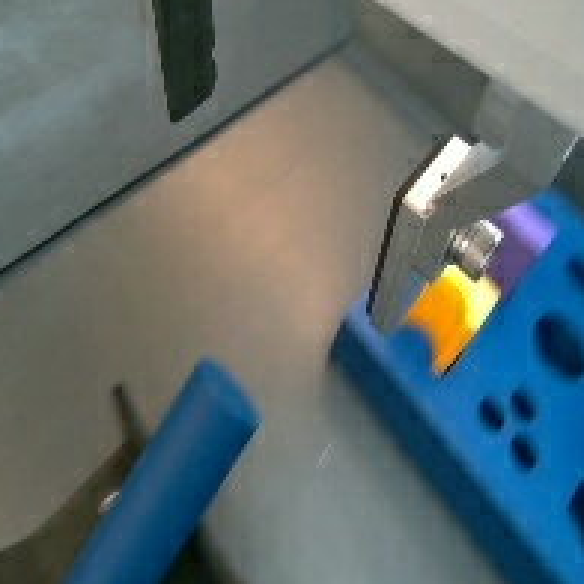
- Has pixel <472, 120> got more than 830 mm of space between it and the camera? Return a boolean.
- False
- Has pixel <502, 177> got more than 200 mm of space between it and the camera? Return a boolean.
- False
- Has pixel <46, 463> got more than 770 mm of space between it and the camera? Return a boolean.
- False
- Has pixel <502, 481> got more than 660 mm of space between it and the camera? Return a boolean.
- False
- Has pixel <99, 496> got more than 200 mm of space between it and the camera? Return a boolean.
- True
